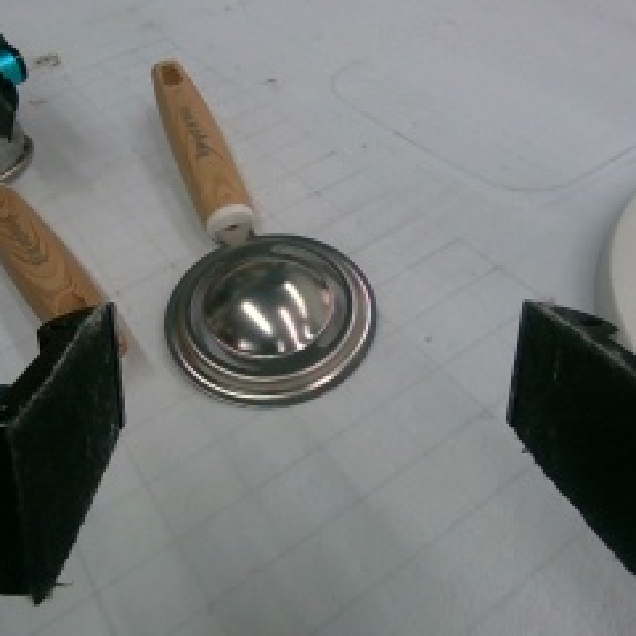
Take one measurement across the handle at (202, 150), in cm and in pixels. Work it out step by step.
Actual size ≈ 2.1 cm
Endpoints: (178, 160), (223, 143)
Size in pixels = √((223 - 178)² + (160 - 143)²) = 48 px
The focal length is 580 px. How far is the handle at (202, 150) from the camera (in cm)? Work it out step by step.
Distance = focal length × actual size / size in pixels = 580 × 2.1 / 48 = 25.4 cm
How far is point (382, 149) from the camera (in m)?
0.27
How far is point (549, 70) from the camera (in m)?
0.29
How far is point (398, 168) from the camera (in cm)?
25.4
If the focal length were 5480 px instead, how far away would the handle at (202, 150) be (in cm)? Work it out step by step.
Distance = focal length × actual size / size in pixels = 5480 × 2.1 / 48 = 239.8 cm
